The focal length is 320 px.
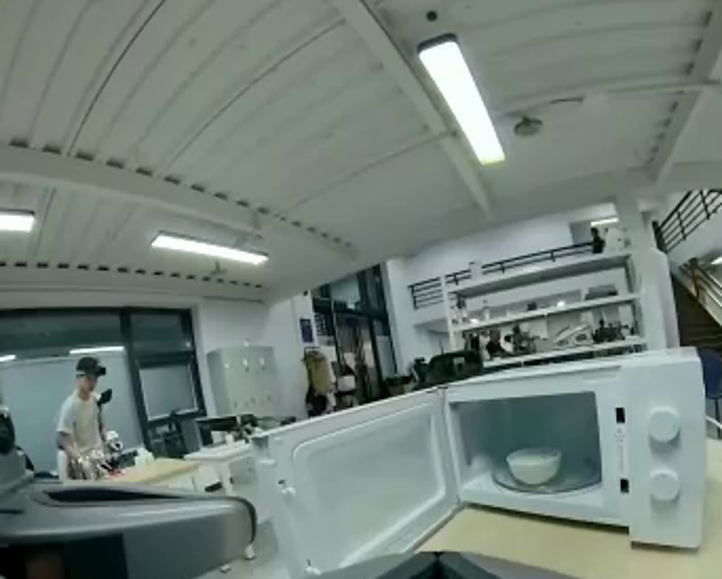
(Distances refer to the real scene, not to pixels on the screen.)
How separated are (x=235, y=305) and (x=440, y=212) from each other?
3.13m

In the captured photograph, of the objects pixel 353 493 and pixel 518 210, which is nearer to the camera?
pixel 353 493

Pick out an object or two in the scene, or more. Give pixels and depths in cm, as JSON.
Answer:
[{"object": "bowl", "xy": [530, 468], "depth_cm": 42.4}]

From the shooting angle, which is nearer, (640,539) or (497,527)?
(640,539)

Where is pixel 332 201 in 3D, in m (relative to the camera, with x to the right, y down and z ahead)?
(-0.299, -0.891, 3.423)

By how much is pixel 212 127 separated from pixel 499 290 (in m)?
2.98

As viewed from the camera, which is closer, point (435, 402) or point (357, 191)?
point (435, 402)

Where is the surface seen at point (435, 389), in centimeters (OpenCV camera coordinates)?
(13.5, 18.3, 55.8)

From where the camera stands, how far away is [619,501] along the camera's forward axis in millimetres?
269

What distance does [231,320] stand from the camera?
470.6 centimetres

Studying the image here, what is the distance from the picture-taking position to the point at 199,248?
2.98m

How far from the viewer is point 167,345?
4.20 metres

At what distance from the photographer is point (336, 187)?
10.427ft

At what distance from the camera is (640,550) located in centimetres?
20.9

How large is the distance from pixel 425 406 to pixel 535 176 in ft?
11.34

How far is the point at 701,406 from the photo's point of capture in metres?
0.20

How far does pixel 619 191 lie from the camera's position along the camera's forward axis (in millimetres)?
2870

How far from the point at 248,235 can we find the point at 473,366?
2859 mm
